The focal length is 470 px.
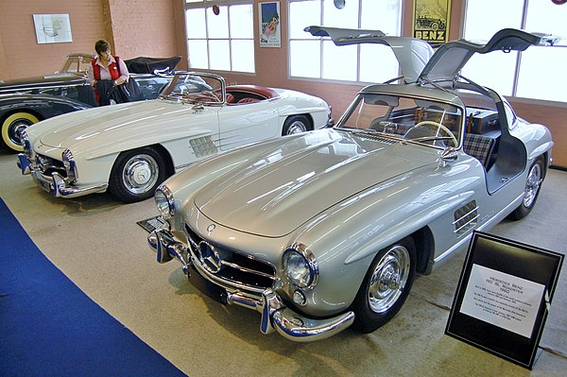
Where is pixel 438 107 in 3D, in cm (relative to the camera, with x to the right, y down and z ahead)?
(118, -62, 356)

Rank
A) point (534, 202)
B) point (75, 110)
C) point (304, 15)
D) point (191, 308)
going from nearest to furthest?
1. point (191, 308)
2. point (534, 202)
3. point (75, 110)
4. point (304, 15)

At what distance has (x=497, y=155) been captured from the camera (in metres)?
4.25

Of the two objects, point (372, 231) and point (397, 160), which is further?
point (397, 160)

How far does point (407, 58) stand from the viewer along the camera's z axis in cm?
412

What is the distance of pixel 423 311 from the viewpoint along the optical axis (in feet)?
10.2

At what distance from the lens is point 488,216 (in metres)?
3.58

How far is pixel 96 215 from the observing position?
4.88m

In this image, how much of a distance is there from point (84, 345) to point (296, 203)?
156 cm

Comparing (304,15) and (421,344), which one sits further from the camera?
(304,15)

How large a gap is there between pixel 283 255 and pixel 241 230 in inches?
13.3

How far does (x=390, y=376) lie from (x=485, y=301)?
693 millimetres

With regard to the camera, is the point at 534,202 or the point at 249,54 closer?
the point at 534,202

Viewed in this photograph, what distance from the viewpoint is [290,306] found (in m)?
2.49

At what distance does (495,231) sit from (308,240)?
2.67 metres

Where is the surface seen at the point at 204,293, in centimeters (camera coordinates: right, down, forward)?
(-48, 63, 282)

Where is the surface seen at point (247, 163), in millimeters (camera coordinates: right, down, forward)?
(-277, -187, 3547)

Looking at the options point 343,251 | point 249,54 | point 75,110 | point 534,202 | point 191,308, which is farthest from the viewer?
point 249,54

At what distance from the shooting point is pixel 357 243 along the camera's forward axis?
2438 mm

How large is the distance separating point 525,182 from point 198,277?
308 centimetres

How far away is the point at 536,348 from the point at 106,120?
4.67m

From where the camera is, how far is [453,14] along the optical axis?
737 cm

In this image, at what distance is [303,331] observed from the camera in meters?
2.34
